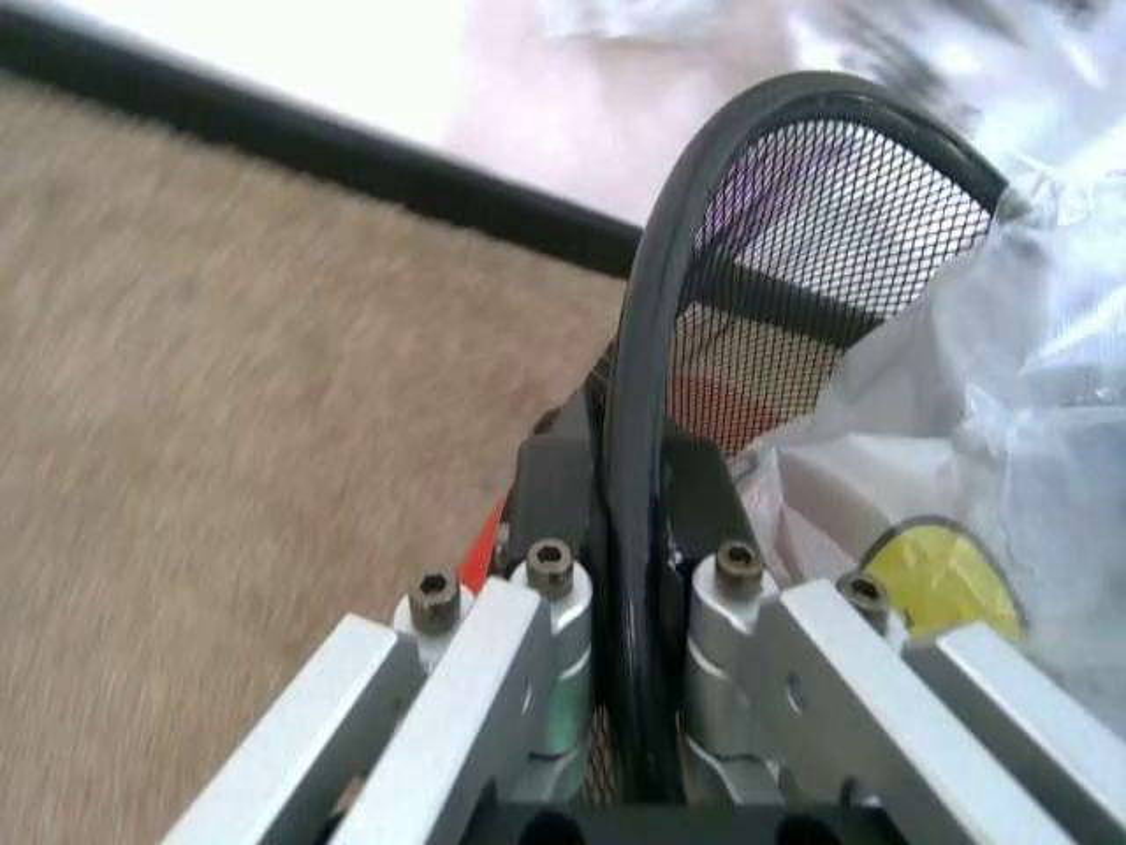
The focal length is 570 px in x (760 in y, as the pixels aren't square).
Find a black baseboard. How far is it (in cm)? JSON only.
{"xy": [44, 51], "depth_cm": 33.4}
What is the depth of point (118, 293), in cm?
33.9
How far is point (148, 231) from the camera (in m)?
0.356
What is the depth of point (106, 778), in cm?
28.1
